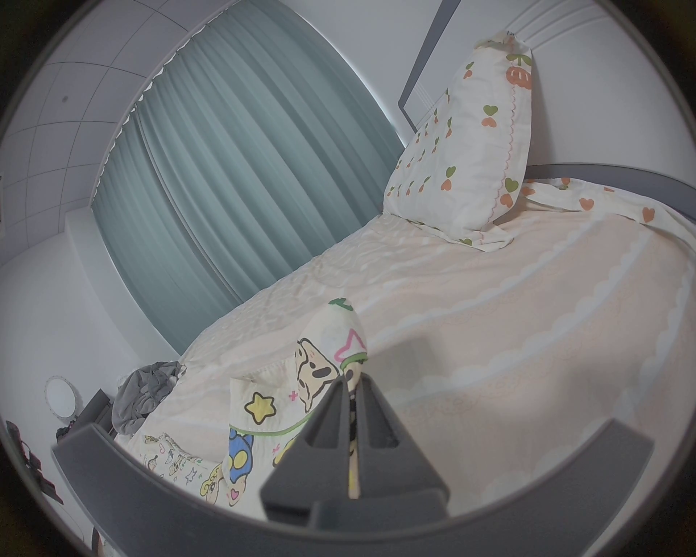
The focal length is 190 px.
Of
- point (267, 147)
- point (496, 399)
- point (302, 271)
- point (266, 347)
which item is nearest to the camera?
point (496, 399)

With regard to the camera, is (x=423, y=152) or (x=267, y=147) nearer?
(x=423, y=152)

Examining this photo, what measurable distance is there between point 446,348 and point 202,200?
1723mm

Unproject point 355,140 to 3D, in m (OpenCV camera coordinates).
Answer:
(0.051, -0.901, 1.052)

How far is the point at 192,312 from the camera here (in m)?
1.58

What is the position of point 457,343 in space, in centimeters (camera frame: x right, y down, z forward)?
(9.0, 5.3, 13.6)

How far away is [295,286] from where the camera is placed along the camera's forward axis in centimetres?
64.3

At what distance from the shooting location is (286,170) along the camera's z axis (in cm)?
110.3

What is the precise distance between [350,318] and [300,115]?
144.1 cm

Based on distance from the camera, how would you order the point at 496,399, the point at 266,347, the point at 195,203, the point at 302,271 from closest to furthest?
the point at 496,399
the point at 266,347
the point at 302,271
the point at 195,203

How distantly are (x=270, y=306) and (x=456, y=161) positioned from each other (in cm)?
63.8

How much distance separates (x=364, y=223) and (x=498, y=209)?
3.566 feet

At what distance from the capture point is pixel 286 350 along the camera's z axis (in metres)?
0.29

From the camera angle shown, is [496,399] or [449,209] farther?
[449,209]

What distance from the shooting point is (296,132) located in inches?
39.68

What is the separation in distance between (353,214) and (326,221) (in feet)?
0.62

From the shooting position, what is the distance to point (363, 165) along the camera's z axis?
1.12 m

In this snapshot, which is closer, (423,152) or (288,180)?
(423,152)

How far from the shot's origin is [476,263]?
0.675 ft

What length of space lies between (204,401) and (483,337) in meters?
0.45

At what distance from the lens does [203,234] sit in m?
1.27

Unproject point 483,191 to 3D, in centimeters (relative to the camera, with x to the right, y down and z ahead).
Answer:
(19.7, -12.7, 22.1)

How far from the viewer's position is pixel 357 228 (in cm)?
125.0
